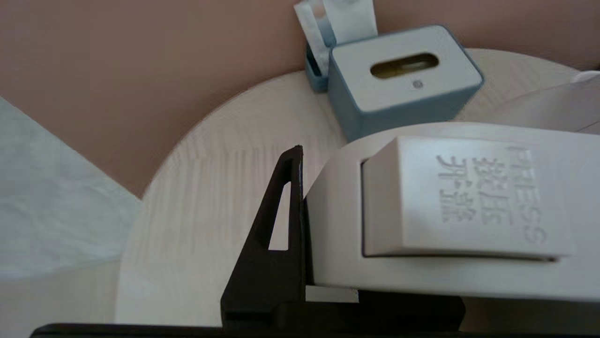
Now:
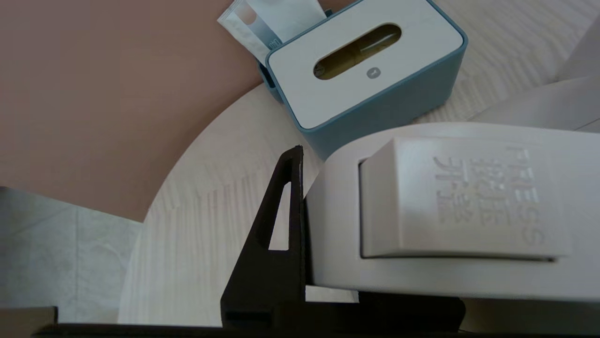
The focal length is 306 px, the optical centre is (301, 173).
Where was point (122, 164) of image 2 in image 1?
[135, 107]
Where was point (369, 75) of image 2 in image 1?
[414, 85]
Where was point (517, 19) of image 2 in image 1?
[500, 81]
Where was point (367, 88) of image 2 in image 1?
[407, 94]
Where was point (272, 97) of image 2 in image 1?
[308, 85]
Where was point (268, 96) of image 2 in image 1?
[304, 83]
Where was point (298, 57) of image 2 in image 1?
[357, 56]
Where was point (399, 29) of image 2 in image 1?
[436, 59]
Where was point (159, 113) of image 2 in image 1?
[199, 68]
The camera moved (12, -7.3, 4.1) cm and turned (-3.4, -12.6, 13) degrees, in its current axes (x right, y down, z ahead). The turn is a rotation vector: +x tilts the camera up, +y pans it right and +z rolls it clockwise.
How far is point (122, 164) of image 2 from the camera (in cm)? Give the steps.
Match in image 1: (135, 107)
Lens distortion: small
Without the rotation = (135, 107) rotated by (3.4, 12.6, -13) degrees = (201, 124)
Parallax in x = 201 - 122 = 79 px
Pixels from centre = 201 - 301 = -100 px
Depth = (focal length * move right - pixels from centre * move ahead) / parallax = (306 * 12 - (-100) * 4.1) / 79 = (3672 - (-410)) / 79 = 4082 / 79 = 51.7 cm
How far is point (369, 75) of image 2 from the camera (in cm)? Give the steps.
Match in image 1: (414, 85)
Lens distortion: small
Without the rotation = (414, 85) rotated by (3.4, 12.6, -13) degrees = (472, 19)
Parallax in x = 472 - 369 = 103 px
Pixels from centre = 472 - 301 = 171 px
Depth = (focal length * move right - pixels from centre * move ahead) / parallax = (306 * 12 - 171 * 4.1) / 103 = (3672 - 701.1) / 103 = 2970.9 / 103 = 28.8 cm
